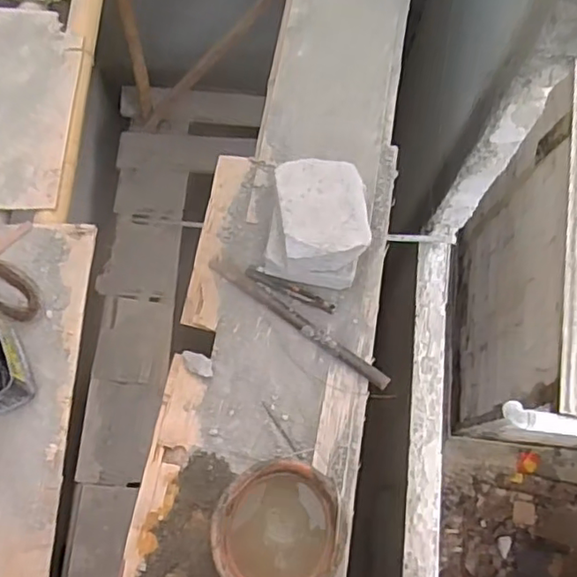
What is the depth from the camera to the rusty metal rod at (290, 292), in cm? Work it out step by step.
Edge pixels: (246, 269), (333, 310)
Physical size across the view ≈ 22.0 cm
Size in the image = √((333 − 246)² + (310 − 269)²) = 96 px
Focal length ≈ 600 px
Depth = focal length × physical size ÷ size in the image = 600 × 22.0 ÷ 96 = 137.5 cm
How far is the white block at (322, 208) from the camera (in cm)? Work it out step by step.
Edge pixels: (322, 159), (322, 271)
Physical size across the view ≈ 23.7 cm
Size in the image = 271 − 159 = 112 px
Depth = focal length × physical size ÷ size in the image = 600 × 23.7 ÷ 112 = 127.0 cm
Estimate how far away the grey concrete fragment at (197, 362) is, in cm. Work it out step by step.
Edge pixels: (181, 355), (212, 366)
Physical size across the view ≈ 7.2 cm
Size in the image = √((212 − 181)² + (366 − 355)²) = 33 px
Depth = focal length × physical size ÷ size in the image = 600 × 7.2 ÷ 33 = 130.9 cm
